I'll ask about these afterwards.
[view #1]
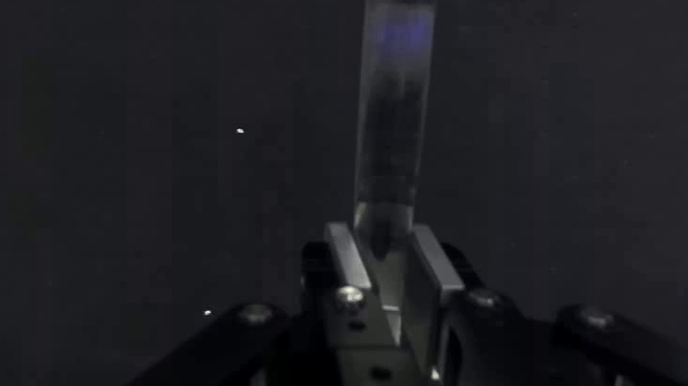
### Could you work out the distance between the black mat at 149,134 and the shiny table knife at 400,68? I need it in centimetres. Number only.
14.7

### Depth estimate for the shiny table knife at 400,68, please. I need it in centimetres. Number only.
15.8

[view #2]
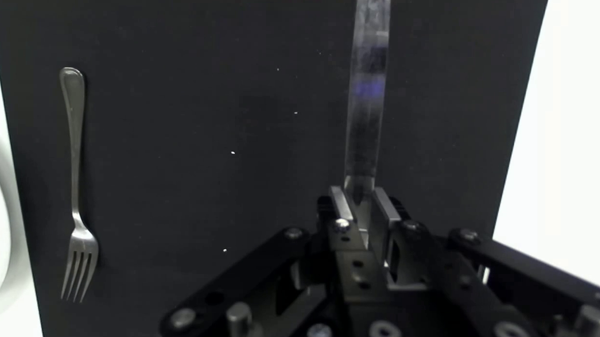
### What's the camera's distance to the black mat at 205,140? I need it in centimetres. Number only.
26.1

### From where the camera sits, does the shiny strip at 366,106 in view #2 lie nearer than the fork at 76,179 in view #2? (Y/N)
Y.

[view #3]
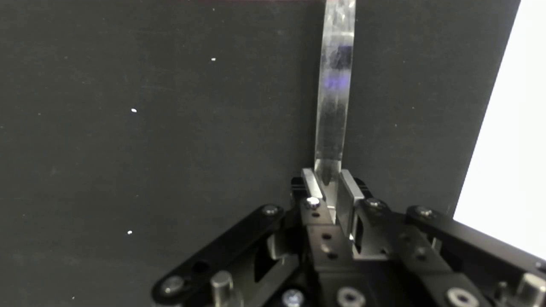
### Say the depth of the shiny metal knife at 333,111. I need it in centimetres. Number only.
15.4

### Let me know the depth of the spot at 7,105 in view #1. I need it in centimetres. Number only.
27.0

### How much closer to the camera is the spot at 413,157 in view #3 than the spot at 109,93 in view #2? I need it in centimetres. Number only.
7.3

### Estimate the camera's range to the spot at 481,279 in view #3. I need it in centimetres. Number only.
10.6

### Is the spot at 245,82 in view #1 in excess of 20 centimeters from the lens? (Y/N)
Y.

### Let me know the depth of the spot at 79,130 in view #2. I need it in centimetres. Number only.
26.7

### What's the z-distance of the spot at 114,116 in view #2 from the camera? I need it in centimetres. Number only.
26.3

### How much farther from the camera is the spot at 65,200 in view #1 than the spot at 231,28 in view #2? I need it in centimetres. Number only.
4.1

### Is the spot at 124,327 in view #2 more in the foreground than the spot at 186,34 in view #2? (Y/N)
N.

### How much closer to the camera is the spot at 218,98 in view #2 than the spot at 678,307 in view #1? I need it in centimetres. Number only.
4.3

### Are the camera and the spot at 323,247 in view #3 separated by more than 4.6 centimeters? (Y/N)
Y.

